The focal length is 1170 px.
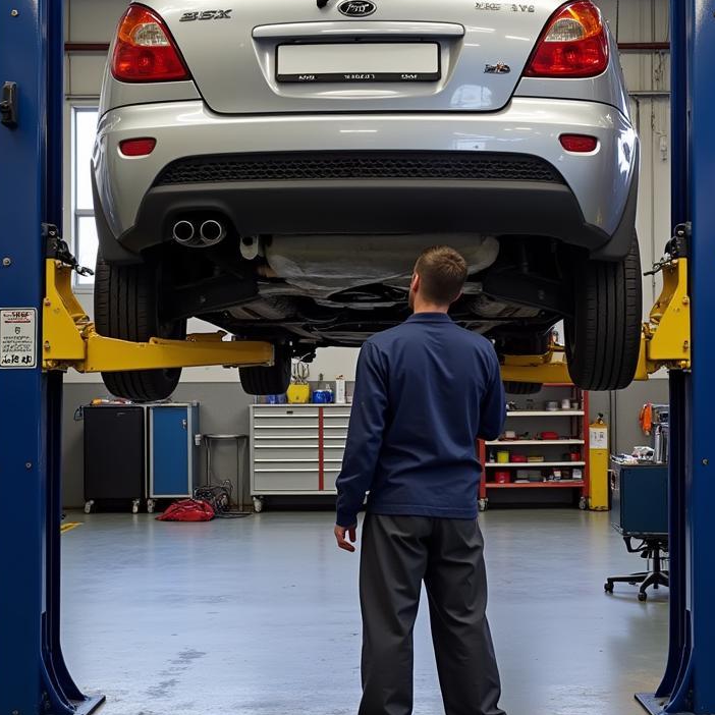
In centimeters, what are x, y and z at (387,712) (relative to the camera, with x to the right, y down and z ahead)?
(8, 97, 326)

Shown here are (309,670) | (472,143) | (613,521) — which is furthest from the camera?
(613,521)

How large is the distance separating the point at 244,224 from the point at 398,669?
127 cm

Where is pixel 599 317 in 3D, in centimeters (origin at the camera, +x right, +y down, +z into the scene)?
(70, -12, 335)

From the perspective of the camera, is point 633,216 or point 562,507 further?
point 562,507

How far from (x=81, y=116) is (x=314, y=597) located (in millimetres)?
7787

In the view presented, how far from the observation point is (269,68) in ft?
9.55

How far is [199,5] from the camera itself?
2948mm

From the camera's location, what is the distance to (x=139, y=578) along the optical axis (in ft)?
24.3

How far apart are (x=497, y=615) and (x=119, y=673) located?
2.08 metres

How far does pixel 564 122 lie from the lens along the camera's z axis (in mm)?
2839

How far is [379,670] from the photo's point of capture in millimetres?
3207

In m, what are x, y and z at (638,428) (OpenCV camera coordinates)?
(2.98, 0.75, 12.38)

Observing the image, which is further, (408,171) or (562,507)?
(562,507)

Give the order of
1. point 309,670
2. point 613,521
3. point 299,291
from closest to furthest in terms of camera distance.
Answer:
point 299,291 → point 309,670 → point 613,521

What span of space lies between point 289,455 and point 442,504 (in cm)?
852

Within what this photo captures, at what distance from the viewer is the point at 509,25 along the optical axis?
2.87 meters

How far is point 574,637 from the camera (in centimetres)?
542

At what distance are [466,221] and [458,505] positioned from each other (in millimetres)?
804

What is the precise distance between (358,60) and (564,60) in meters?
0.52

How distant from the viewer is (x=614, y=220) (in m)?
3.00

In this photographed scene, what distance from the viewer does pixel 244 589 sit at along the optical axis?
6873 millimetres
